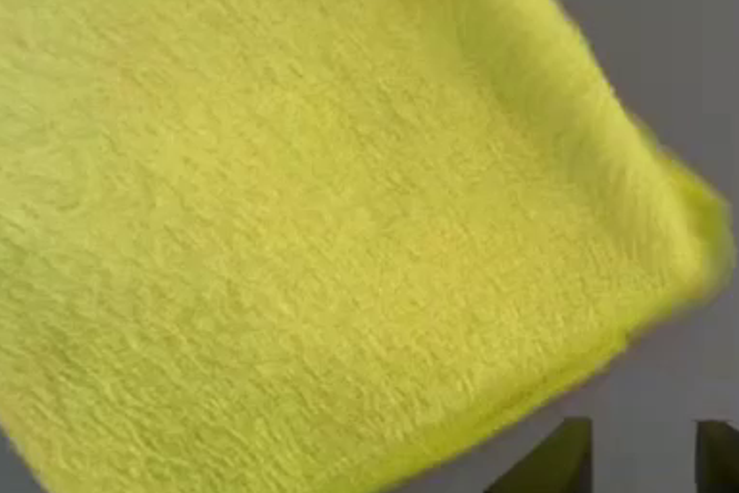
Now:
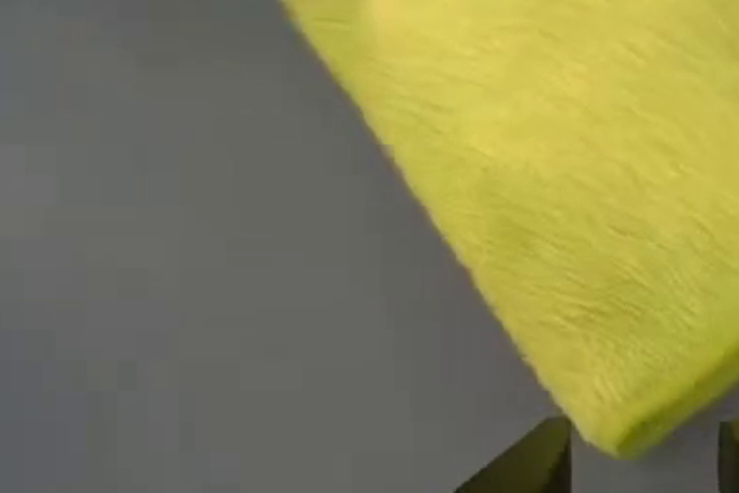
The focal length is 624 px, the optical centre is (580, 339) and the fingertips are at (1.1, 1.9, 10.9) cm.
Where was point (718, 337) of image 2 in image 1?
out of view
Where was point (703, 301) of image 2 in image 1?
[300, 458]
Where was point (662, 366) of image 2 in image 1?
out of view
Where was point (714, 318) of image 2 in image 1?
[312, 480]
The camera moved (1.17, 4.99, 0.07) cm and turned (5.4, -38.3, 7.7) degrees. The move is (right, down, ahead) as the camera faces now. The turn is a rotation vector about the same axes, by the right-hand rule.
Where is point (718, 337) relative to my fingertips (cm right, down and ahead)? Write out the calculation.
Match in image 1: out of view, so can't triangulate
Depth by eye ≈ 14.0 cm
Right of the camera = (x − centre x) × depth / focal length = (718 − 580) × 14.0 / 624 = 3.1 cm
Down from the camera = (y − centre y) × depth / focal length = (337 − 339) × 14.0 / 624 = 0.0 cm
From the fingertips = (right, down, depth) − fingertips = (3.1, 0.0, 14.0) − (1.1, 1.9, 10.9) = (2.0, -1.9, 3.1) cm
If I closed now, would that point be between the fingertips? no
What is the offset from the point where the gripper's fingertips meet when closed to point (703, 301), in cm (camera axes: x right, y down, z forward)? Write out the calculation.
Match in image 1: (300, 458)
Lens distortion: small
Corrected for the turn = (300, 458) rotated by (-5.4, 38.3, -7.7) degrees = (757, 521)
Shift in y = 521 − 301 = 220 px
Pixels from centre = 521 − 339 = 182 px
Depth = (focal length × move down − pixels from centre × move ahead) / shift = (624 × 4.99 − 182 × 0.07) / 220 = (3113.76 − 12.74) / 220 = 3101.02 / 220 = 14.1 cm
Right of the camera = (x − centre x) × depth / focal length = (703 − 580) × 14.1 / 624 = 2.8 cm
Down from the camera = (y − centre y) × depth / focal length = (301 − 339) × 14.1 / 624 = -0.9 cm
From the fingertips = (right, down, depth) − fingertips = (2.8, -0.9, 14.1) − (1.1, 1.9, 10.9) = (1.7, -2.8, 3.2) cm
If I closed now, would that point be between the fingertips? no
